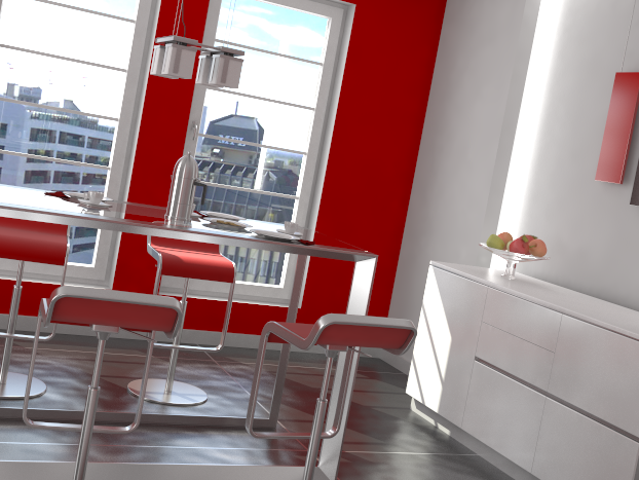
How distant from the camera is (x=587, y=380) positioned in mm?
3979

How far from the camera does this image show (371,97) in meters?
6.24

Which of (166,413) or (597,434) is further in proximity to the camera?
(166,413)

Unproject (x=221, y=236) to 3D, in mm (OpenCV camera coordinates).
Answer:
(-378, -13, 3523)

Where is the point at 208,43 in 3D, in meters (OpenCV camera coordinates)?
(-0.72, -1.27, 5.84)

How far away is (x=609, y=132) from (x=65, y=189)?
128 inches

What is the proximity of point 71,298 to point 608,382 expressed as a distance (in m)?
2.29

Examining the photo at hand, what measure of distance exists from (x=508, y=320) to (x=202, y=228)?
5.68 feet

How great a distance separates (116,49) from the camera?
5.64 meters

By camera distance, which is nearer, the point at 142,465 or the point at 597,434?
the point at 142,465

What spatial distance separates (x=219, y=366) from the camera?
18.2ft

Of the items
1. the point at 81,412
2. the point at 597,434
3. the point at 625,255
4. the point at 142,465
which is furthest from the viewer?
the point at 625,255

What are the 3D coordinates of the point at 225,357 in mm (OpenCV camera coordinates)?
(-593, 738, 5802)

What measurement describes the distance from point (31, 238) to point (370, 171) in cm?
270

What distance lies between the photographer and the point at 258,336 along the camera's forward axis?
243 inches

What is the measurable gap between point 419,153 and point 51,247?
3.00m

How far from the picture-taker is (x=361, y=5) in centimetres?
610

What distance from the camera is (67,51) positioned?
5522 mm

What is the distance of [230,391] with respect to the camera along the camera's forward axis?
16.6 feet

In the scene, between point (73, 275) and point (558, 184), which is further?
point (73, 275)

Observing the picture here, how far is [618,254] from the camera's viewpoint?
484cm

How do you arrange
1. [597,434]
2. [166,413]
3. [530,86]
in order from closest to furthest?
[597,434] → [166,413] → [530,86]

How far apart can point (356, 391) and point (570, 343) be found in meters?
1.77
